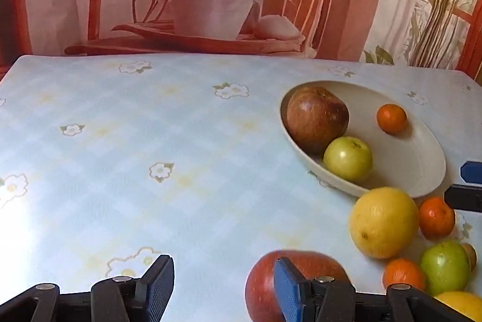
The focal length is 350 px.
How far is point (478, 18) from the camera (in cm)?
56.4
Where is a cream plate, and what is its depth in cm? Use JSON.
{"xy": [412, 154], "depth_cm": 34.1}
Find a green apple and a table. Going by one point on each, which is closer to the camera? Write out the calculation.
Green apple: pixel (348, 158), depth ≈ 27.3 cm
Table: pixel (117, 154), depth ≈ 30.2 cm
Compare the depths: 27.3 < 30.2
Closer: green apple
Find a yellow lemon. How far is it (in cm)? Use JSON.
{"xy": [383, 222], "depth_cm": 22.3}
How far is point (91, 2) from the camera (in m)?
0.468
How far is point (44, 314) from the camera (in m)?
0.075
